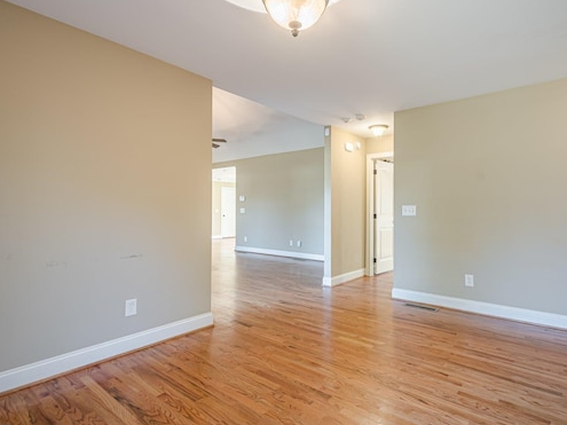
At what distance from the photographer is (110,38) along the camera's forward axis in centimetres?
249

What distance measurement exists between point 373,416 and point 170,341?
1.85 meters

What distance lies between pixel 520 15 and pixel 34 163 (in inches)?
132

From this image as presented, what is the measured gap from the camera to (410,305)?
3.84 metres

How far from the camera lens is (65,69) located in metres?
2.33

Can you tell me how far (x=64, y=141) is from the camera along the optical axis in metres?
2.34

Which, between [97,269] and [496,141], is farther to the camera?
[496,141]

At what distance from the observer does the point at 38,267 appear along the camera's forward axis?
2.25 m

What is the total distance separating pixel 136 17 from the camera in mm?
2189

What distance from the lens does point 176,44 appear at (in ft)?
8.25

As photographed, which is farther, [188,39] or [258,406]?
[188,39]

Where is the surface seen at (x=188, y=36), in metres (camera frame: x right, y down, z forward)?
(-0.70, -1.31, 2.38)

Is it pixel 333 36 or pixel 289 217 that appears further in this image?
pixel 289 217

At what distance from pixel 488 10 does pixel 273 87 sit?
197cm

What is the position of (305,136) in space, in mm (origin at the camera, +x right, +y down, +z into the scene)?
(450, -1510, 6282)

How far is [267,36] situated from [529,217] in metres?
3.08

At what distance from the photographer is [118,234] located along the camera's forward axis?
261cm

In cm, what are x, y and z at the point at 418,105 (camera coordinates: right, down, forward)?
(168, -132, 381)

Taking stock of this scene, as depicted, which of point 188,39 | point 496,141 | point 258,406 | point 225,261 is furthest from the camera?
point 225,261

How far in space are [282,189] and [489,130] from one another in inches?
201

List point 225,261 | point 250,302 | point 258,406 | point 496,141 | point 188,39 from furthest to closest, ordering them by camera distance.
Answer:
1. point 225,261
2. point 250,302
3. point 496,141
4. point 188,39
5. point 258,406

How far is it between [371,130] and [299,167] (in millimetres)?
2911

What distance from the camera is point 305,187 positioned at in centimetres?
744
